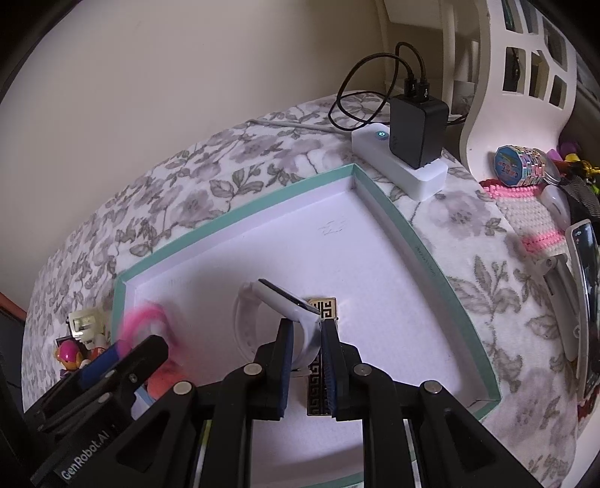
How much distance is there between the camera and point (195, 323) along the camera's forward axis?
0.19m

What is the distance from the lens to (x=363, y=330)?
15.5 centimetres

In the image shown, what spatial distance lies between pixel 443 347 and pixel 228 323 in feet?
0.55

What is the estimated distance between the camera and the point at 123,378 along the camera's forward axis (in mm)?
80

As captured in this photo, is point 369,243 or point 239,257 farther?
point 239,257

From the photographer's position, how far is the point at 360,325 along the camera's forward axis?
0.517 feet

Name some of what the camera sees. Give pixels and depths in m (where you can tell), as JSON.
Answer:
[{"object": "white watch", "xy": [278, 300], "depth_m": 0.116}, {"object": "tray", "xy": [240, 225], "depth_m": 0.216}, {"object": "patterned box", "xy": [323, 306]}]

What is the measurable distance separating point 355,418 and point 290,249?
154 mm

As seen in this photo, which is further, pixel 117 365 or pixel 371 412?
pixel 117 365

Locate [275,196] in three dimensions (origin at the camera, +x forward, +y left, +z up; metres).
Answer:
(0.204, 0.026, 0.063)

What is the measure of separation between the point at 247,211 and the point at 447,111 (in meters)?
0.21

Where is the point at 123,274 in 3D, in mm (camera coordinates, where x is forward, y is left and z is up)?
(202, 205, -12)

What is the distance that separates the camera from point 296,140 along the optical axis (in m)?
0.29

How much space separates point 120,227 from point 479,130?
55.2 cm

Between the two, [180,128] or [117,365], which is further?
[180,128]

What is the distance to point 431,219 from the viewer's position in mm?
189

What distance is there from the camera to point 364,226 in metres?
0.20

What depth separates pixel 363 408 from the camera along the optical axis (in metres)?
0.07
